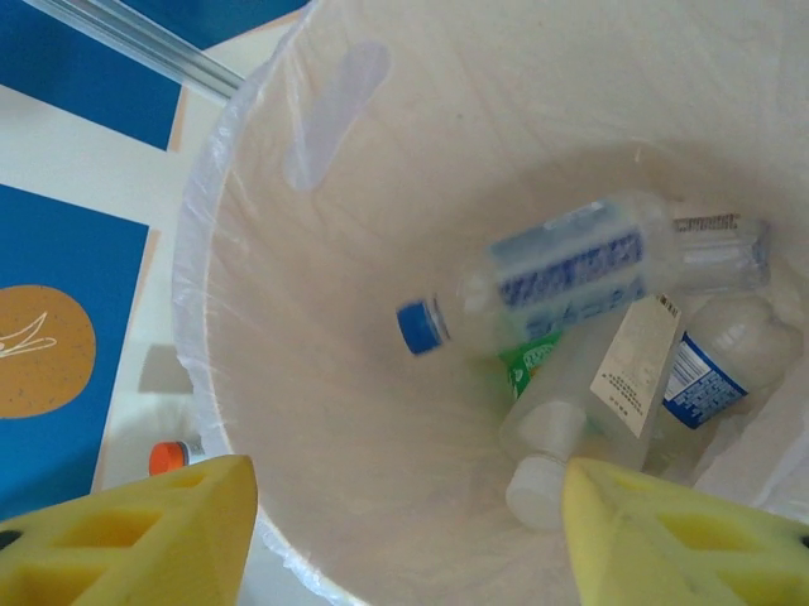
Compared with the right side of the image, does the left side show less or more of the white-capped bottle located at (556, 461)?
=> less
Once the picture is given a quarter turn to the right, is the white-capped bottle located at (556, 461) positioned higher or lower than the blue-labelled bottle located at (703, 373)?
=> higher
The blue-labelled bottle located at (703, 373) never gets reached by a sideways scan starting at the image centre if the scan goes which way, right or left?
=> left
